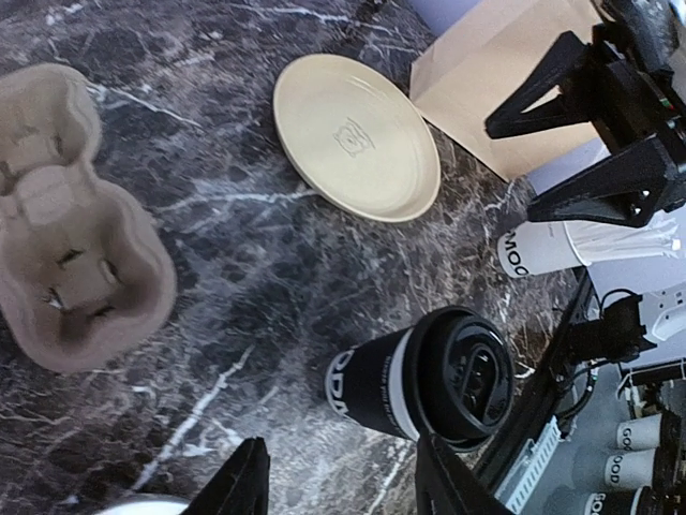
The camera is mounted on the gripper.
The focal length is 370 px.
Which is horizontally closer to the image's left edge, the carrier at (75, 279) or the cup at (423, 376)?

the carrier

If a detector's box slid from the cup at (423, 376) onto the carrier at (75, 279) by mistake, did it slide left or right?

left

